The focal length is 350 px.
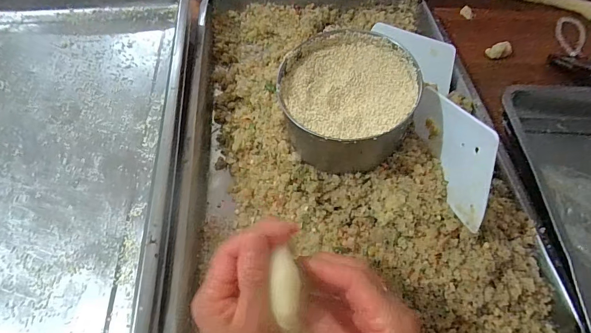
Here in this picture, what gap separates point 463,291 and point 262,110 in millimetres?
307

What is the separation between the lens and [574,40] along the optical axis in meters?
0.651

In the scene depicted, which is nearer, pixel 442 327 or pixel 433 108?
pixel 442 327

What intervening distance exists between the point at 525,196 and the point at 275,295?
33.0 cm

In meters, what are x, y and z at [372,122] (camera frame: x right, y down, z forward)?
(0.074, -0.042, 0.340)

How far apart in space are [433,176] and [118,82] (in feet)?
1.381

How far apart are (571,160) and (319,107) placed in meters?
0.358

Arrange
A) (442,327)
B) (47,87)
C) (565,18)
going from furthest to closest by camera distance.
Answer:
(565,18) → (47,87) → (442,327)

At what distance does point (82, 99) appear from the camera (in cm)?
46.9

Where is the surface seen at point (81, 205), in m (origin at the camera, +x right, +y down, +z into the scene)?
(-0.233, 0.042, 0.387)

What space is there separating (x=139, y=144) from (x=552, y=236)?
18.48 inches

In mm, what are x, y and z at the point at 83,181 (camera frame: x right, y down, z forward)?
(-242, 17, 403)

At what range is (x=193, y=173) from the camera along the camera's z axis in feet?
1.334

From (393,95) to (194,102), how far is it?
25.1cm

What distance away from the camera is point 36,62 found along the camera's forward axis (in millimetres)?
502

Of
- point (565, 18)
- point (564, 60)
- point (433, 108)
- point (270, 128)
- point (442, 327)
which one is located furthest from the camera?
point (565, 18)

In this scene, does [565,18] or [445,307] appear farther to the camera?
[565,18]

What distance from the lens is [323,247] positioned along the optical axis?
14.41 inches

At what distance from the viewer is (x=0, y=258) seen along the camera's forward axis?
1.141 feet

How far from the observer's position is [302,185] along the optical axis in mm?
402

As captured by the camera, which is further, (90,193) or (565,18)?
(565,18)

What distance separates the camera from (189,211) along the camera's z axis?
0.375m

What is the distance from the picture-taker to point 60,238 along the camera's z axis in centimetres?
36.3
